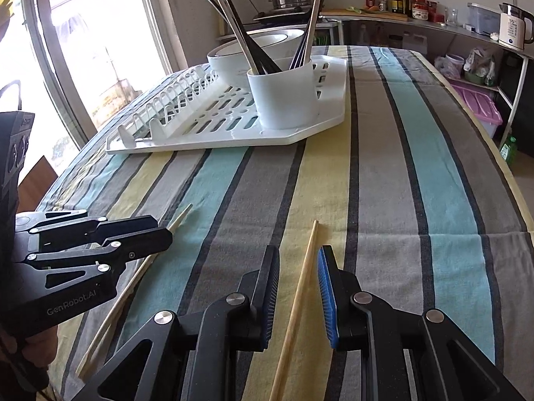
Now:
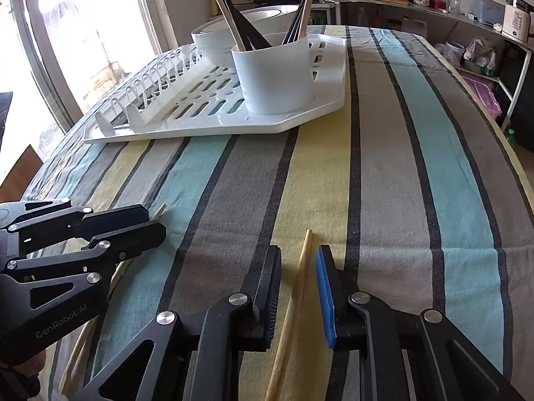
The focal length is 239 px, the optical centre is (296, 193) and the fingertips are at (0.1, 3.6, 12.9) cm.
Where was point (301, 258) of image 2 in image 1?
[310, 243]
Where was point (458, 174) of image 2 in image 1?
[445, 174]
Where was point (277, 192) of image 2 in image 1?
[289, 193]
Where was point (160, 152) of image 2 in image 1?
[184, 162]
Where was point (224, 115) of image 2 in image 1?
[240, 130]
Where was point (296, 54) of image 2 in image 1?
[303, 77]
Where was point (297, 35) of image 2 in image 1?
[303, 59]
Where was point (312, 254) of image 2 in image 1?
[319, 240]
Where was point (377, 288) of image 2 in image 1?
[372, 265]
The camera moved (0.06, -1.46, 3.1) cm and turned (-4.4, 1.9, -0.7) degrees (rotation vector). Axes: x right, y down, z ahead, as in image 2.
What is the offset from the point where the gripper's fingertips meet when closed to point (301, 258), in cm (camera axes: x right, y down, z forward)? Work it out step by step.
Match in image 1: (310, 243)
Lens distortion: small
Without the rotation = (310, 243) rotated by (4.4, -1.9, 0.7) degrees = (301, 224)
Parallax in y = 224 - 258 = -34 px
Pixels from centre = 224 - 193 = 31 px
Depth = (focal length * move down - pixels from centre * move ahead) / parallax = (239 * (-1.46) - 31 * 3.1) / (-34) = (-348.94 - 96.1) / (-34) = -445.04 / (-34) = 13.1 cm
Right of the camera = (x - centre x) * depth / focal length = (301 - 296) * 13.1 / 239 = 0.3 cm
Down from the camera = (y - centre y) * depth / focal length = (258 - 193) * 13.1 / 239 = 3.6 cm
Offset = (right, down, depth) - fingertips = (0.3, 3.6, 13.1) - (0.1, 3.6, 12.9) = (0.2, 0.0, 0.2) cm
Would the fingertips close on that exact spot? yes
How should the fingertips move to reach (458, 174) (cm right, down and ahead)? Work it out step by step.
Match in image 1: (445, 174)
Lens distortion: too large to triangulate
Depth ≈ 15.1 cm
Right of the camera ≈ 12.4 cm
Down from the camera ≈ -1.5 cm
Offset = (right, down, depth) - fingertips = (12.4, -1.5, 15.1) - (0.1, 3.6, 12.9) = (12.3, -5.1, 2.2) cm
Would the fingertips close on that exact spot? no
